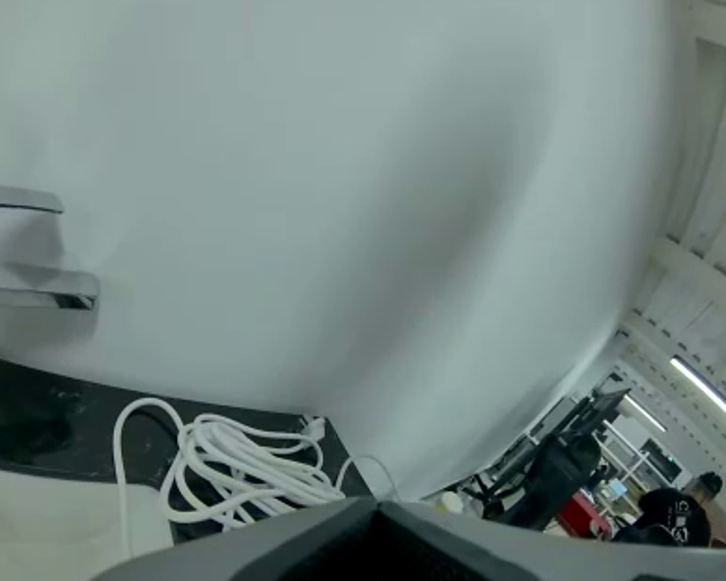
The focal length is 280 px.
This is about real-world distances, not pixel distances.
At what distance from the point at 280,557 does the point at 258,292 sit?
0.429 meters

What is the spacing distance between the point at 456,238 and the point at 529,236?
0.320 metres

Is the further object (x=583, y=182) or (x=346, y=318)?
(x=583, y=182)

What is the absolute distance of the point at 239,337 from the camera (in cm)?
46.0

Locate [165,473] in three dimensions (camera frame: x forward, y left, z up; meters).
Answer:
(0.294, 0.284, -0.238)

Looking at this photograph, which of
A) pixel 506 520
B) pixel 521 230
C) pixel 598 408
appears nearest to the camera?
pixel 521 230

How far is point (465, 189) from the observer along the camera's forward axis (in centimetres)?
56.6

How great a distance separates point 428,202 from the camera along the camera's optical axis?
0.536m

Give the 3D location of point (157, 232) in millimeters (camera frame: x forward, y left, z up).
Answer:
(335, 266, 87)

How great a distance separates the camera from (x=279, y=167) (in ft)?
1.260

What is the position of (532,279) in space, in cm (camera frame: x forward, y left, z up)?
(90.7, -58.9, 6.0)

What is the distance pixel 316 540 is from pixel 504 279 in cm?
87.8

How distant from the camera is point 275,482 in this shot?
0.310 metres

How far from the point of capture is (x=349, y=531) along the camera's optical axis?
6.9cm

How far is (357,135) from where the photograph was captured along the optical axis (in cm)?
41.6

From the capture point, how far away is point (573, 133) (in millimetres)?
650

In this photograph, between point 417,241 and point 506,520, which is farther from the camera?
point 506,520

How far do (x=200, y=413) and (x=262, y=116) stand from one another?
47.7 centimetres

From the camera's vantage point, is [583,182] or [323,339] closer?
[323,339]

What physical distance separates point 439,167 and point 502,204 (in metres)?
0.234

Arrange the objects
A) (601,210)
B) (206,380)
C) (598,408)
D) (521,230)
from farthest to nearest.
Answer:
(598,408), (601,210), (521,230), (206,380)

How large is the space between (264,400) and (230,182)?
41.7 cm

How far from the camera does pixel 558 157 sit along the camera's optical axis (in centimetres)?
66.7
